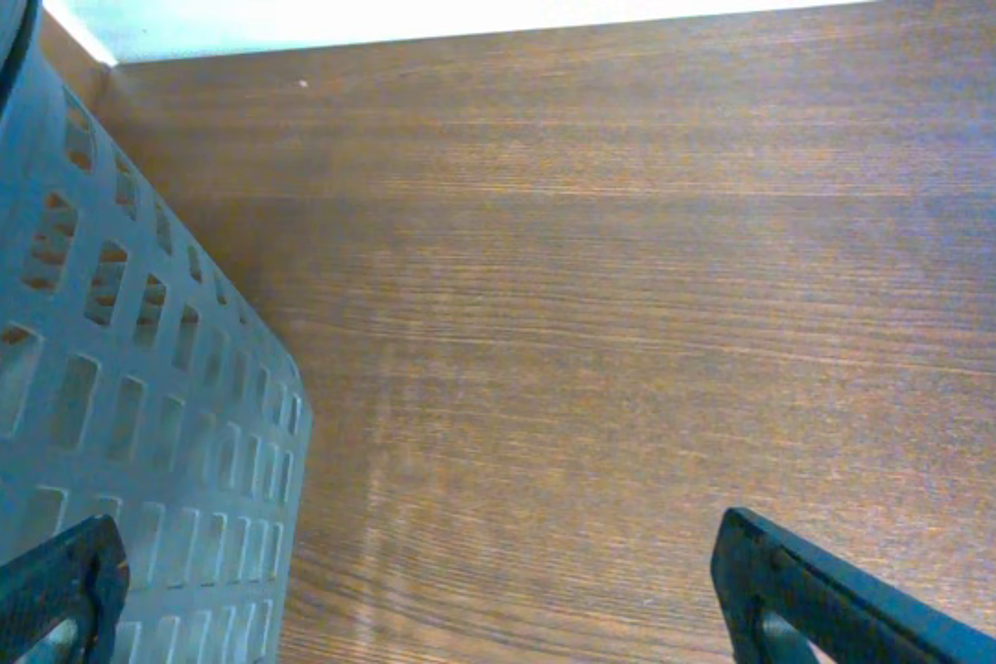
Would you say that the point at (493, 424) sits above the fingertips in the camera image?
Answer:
Yes
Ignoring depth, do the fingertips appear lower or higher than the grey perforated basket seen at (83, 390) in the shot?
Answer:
Lower
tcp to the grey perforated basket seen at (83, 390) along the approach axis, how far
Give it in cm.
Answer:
Around 6.9cm
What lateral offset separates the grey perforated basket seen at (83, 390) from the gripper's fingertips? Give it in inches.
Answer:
3.7in to the left
